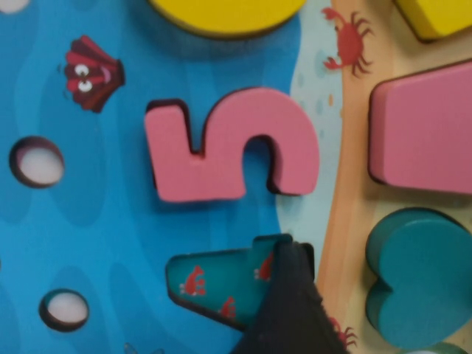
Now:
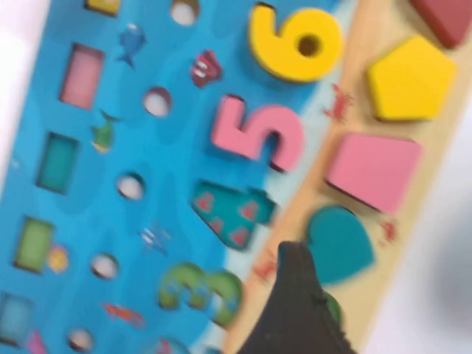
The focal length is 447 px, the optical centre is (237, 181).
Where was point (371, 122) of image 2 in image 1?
[414, 50]
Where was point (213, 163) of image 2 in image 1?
[177, 223]
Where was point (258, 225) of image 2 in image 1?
hidden
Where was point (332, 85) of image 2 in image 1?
[323, 11]
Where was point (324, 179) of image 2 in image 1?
[370, 176]
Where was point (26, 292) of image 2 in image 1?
out of view
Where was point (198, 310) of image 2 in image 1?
out of view
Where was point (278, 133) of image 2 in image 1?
[264, 135]
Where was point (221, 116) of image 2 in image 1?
[154, 148]
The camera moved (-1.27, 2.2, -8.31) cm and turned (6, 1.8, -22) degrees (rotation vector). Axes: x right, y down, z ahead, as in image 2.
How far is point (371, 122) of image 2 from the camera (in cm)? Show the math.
Same point in image 1: (414, 50)
Lens distortion: small
Corrected for the turn = (414, 50) rotated by (-6, -1.8, 22) degrees = (422, 170)
Parallax in x = 422 − 371 = 51 px
Pixels from centre = 422 − 237 = 185 px
Depth = (focal length × move right − pixels from centre × move ahead) / parallax = (447 × (-1.27) − 185 × (-8.31)) / 51 = (-567.69 − (-1537.35)) / 51 = 969.66 / 51 = 19.0 cm
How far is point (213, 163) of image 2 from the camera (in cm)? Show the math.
Same point in image 1: (177, 223)
Lens distortion: small
Corrected for the turn = (177, 223) rotated by (-6, -1.8, 22) degrees = (142, 241)
Parallax in y = 241 − 163 = 78 px
Pixels from centre = 241 − 181 = 60 px
Depth = (focal length × move down − pixels from centre × move ahead) / parallax = (447 × 2.2 − 60 × (-8.31)) / 78 = (983.4 − (-498.6)) / 78 = 1482 / 78 = 19.0 cm
